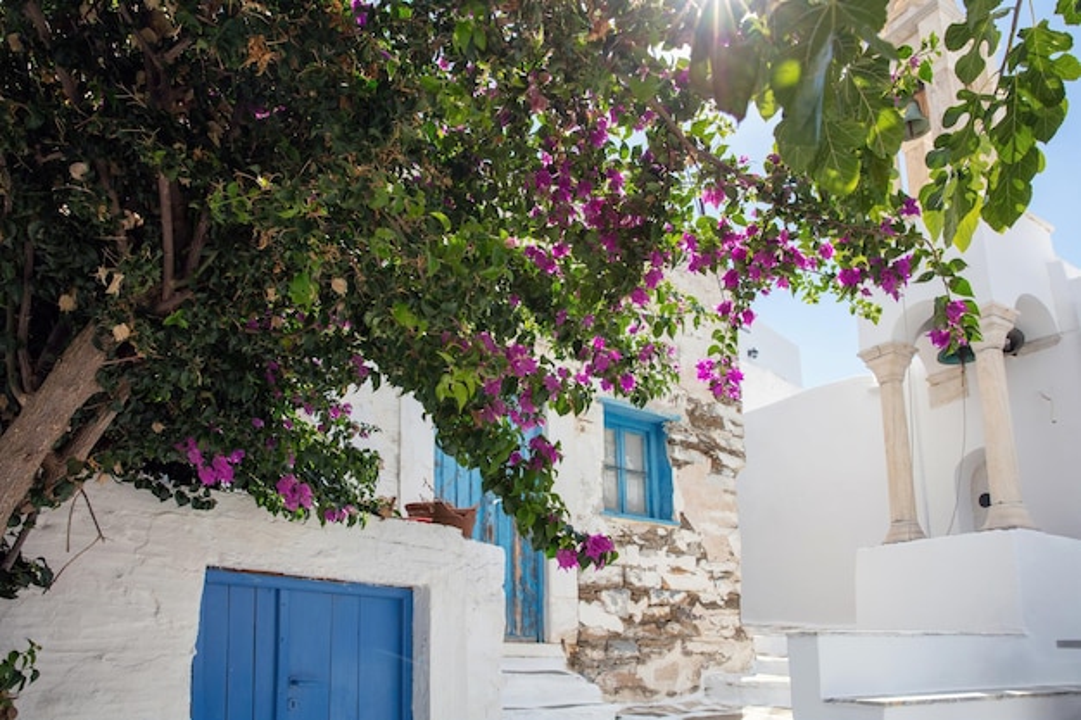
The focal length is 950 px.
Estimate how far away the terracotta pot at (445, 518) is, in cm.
459.0
